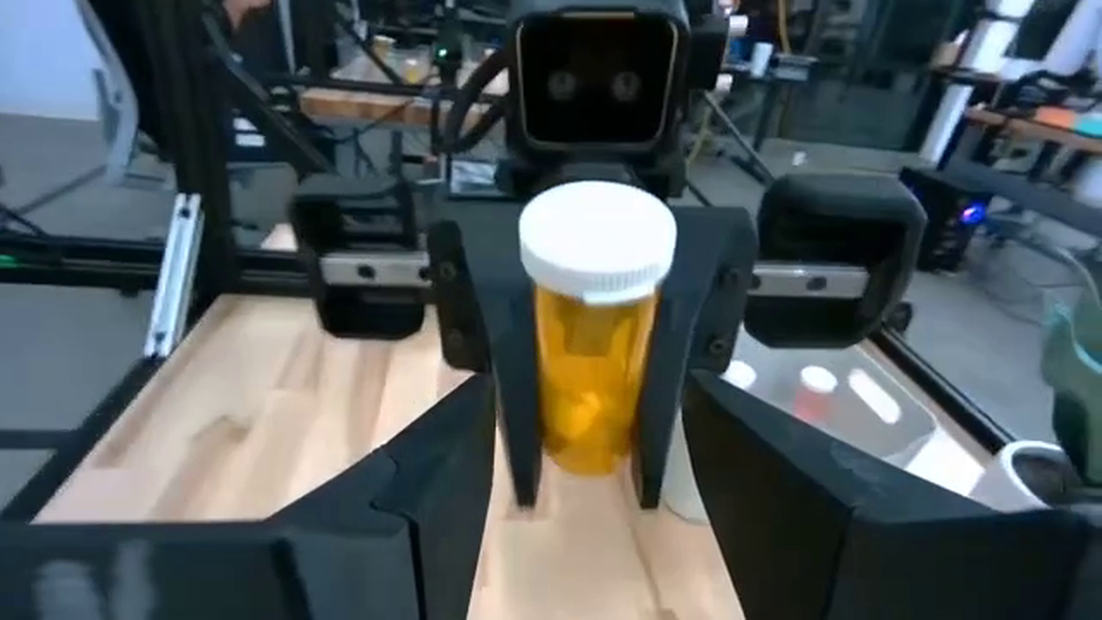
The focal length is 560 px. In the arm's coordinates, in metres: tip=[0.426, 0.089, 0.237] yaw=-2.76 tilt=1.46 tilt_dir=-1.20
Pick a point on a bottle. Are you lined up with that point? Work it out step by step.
Bottle: pixel (589, 369)
Going straight down, the gripper lands at: (600, 402)
Offset right in the picture ≈ -0.003 m
Offset up in the picture ≈ -0.003 m
Picture right, in the arm's axes = (cos(yaw), sin(yaw)) = (cos(-2.76), sin(-2.76)) = (-0.928, -0.372)
Picture up, in the arm's axes = (-sin(yaw), cos(yaw)) = (0.372, -0.928)
Move = offset right * picture right + offset up * picture up = -0.003 * (-0.928, -0.372) + (-0.003) * (0.372, -0.928) = (0.002, 0.004) m
New position = tip + move = (0.426, 0.089) + (0.002, 0.004) = (0.428, 0.093) m
Distance to move = sqrt(0.002^2 + 0.004^2) = 0.004 m
Lined up (within 0.02 m)? 0.004 < 0.02, so yes
